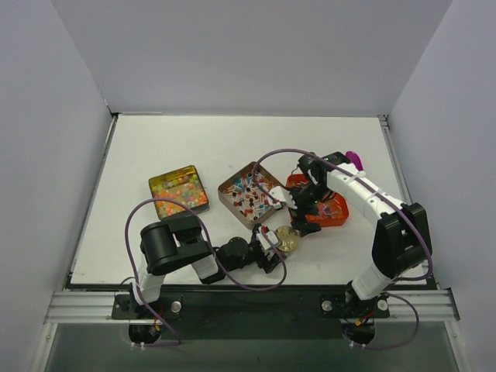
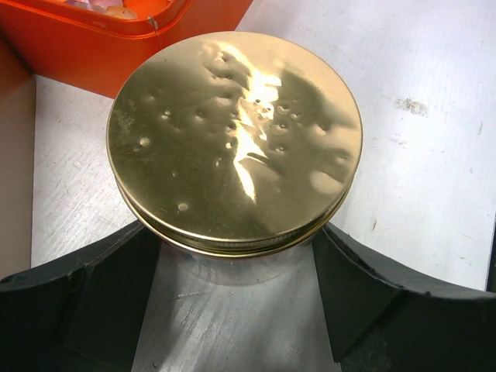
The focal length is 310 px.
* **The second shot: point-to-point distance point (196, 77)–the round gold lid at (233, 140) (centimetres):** 3
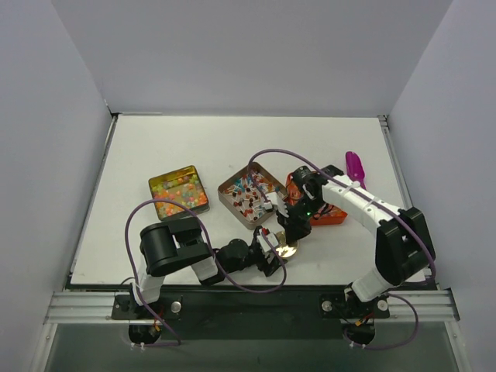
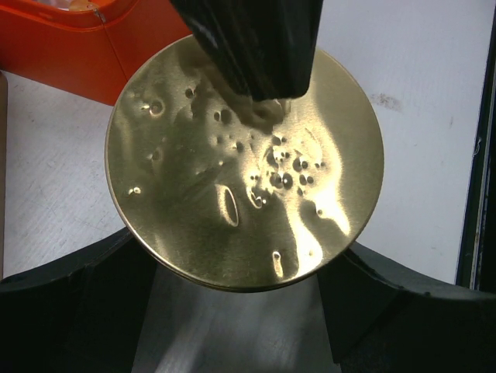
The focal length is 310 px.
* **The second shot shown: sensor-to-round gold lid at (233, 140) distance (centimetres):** 9
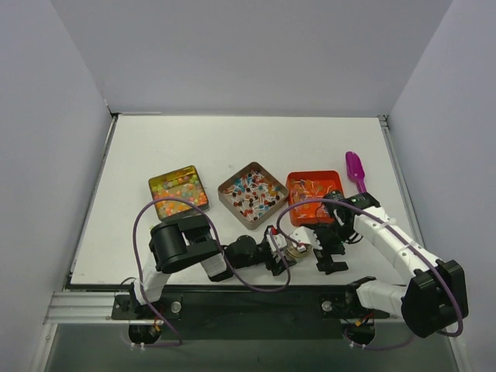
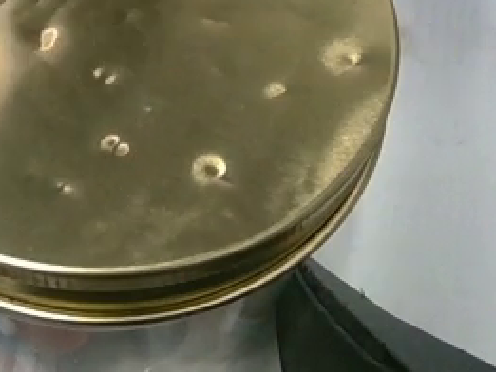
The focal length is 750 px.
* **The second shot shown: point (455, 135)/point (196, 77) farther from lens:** point (455, 135)
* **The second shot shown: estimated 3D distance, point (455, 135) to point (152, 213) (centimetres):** 19
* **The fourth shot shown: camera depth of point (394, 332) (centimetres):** 7
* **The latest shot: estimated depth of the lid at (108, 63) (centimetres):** 9
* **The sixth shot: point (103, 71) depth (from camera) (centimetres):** 9
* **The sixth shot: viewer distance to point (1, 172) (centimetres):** 8
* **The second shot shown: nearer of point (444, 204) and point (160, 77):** point (160, 77)
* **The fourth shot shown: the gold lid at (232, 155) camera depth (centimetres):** 9
